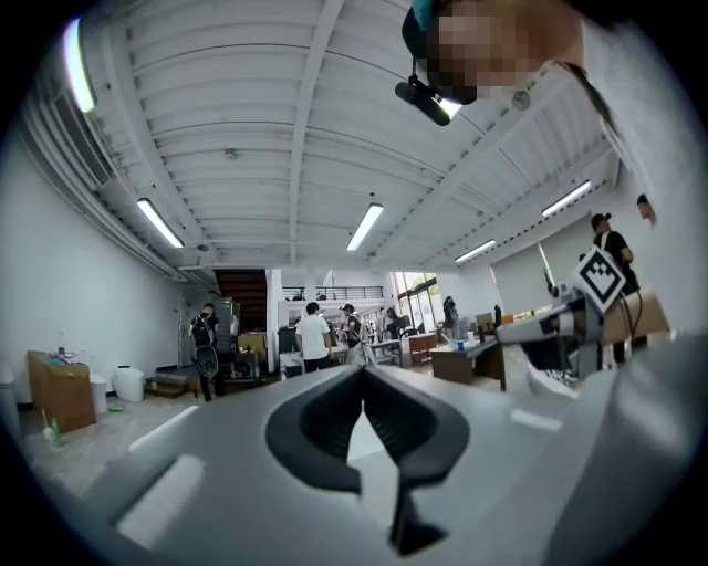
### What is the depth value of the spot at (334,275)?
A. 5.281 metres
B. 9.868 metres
A.

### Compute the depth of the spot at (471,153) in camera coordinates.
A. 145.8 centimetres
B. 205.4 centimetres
A.

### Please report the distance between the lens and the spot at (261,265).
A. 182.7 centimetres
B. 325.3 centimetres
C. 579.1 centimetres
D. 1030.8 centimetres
B.

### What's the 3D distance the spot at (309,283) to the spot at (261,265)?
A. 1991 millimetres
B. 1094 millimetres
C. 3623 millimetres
B.

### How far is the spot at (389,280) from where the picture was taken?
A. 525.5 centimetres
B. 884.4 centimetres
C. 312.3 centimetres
A.

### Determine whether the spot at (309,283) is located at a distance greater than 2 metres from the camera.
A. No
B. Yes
B.

